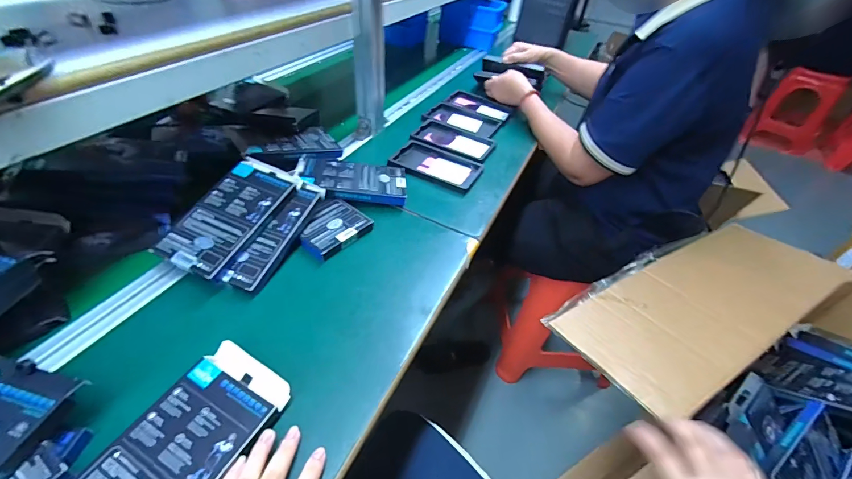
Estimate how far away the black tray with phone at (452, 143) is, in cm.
76.0
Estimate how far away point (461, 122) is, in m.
0.82
